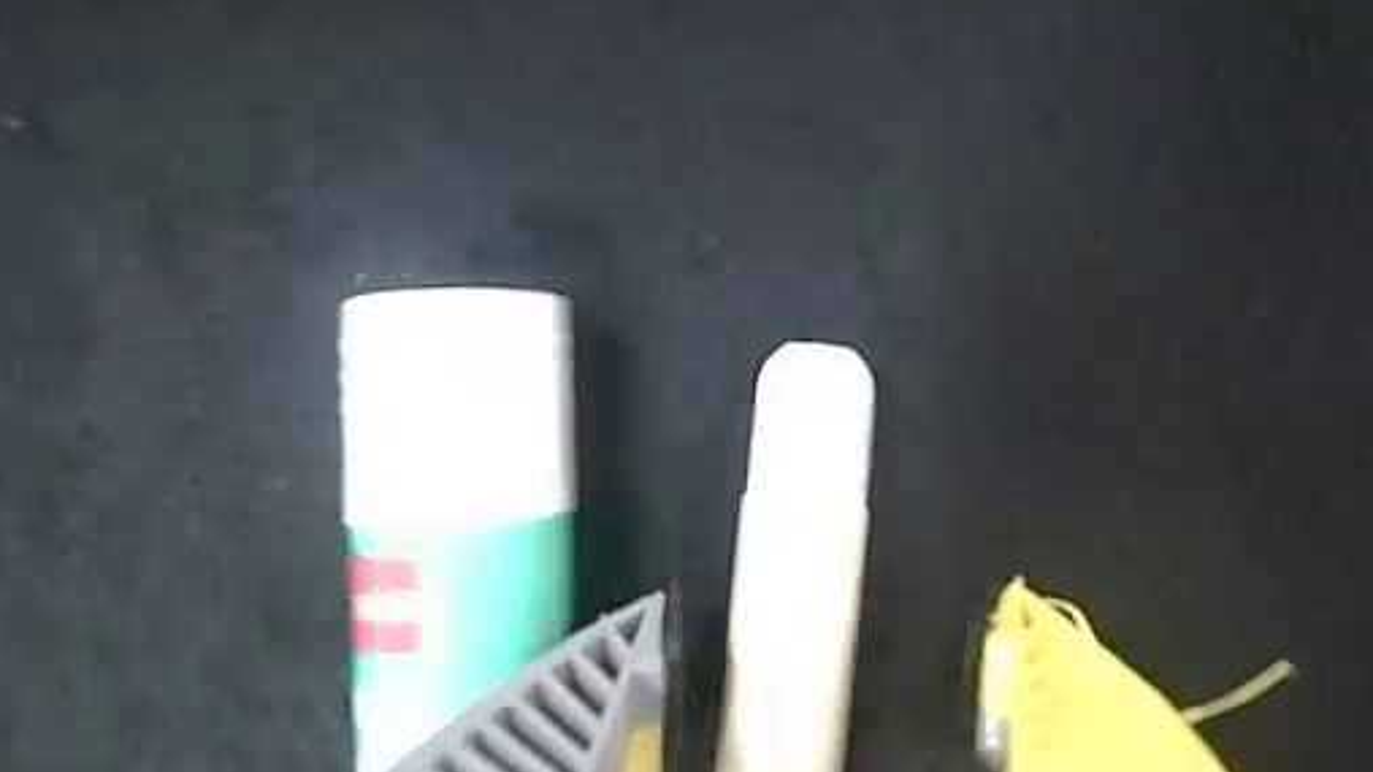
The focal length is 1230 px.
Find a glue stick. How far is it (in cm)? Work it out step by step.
Location: (456, 513)
Edge pixels: (348, 536), (572, 531)
Apparent size = sqrt((572 - 348)^2 + (536 - 531)^2) = 224 px
Actual size: about 2.1 cm
Distance from the camera = focal length * actual size / apparent size = 1230 * 2.1 / 224 = 11.5 cm
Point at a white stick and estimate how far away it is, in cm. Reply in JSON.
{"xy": [792, 648], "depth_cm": 12.2}
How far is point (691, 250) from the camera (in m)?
0.125
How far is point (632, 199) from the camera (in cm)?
12.5
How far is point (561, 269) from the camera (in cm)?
12.6
